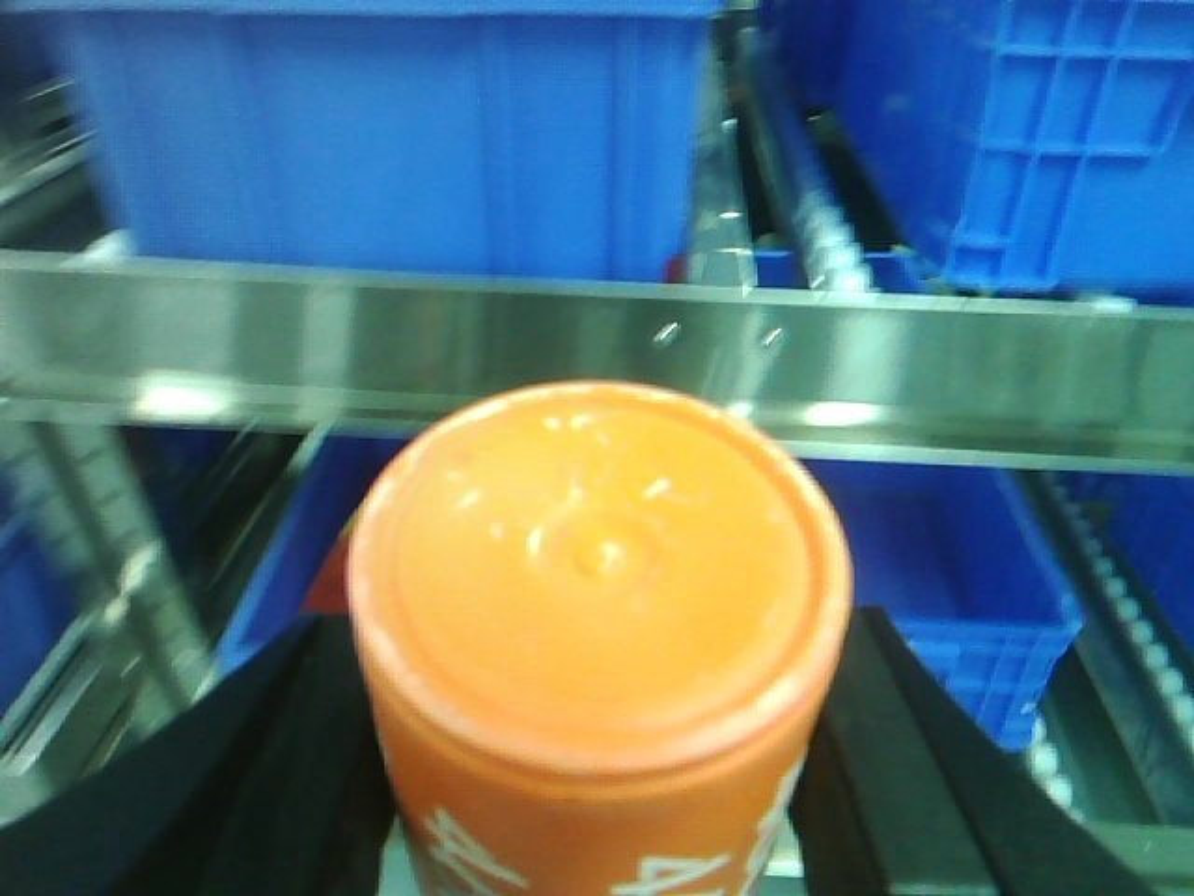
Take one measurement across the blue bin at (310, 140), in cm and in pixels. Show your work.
Real span ≈ 29.2 cm
Endpoints: (97, 140), (693, 140)
Span in the image = 693 - 97 = 596 px
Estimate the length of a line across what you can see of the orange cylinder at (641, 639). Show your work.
Real span ≈ 4.3 cm
Endpoints: (357, 639), (842, 639)
Span in the image = 842 - 357 = 485 px
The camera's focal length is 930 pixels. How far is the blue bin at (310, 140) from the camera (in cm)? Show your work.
Depth = focal length · real span / span in the image = 930 · 29.2 / 596 = 45.6 cm
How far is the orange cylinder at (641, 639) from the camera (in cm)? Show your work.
Depth = focal length · real span / span in the image = 930 · 4.3 / 485 = 8.2 cm
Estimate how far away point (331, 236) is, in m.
0.482
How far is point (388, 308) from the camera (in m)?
0.519
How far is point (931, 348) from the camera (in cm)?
50.1
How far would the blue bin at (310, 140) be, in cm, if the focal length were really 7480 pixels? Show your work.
Depth = focal length · real span / span in the image = 7480 · 29.2 / 596 = 366.5 cm
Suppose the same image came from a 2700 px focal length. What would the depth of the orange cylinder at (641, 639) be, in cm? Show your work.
Depth = focal length · real span / span in the image = 2700 · 4.3 / 485 = 23.9 cm
